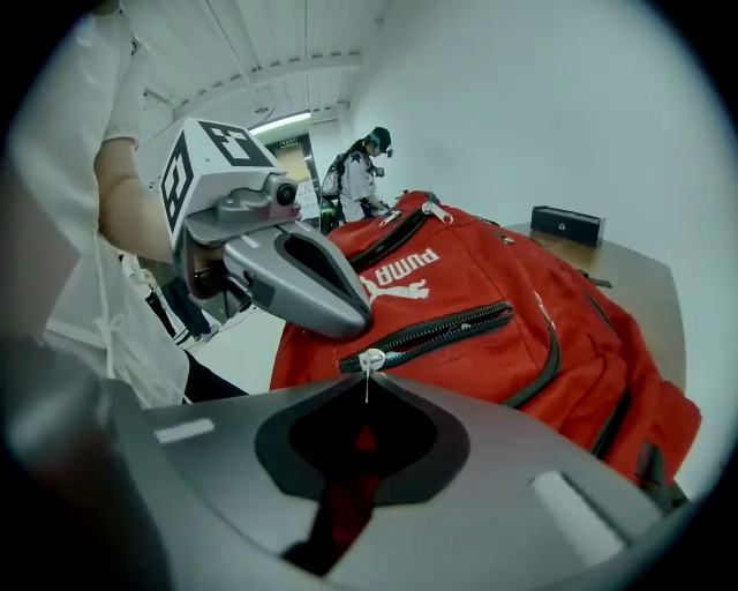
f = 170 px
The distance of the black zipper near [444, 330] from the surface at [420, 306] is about 2.7 cm.
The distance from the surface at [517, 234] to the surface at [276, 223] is 28.7 cm.
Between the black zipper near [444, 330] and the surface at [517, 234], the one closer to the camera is the black zipper near [444, 330].
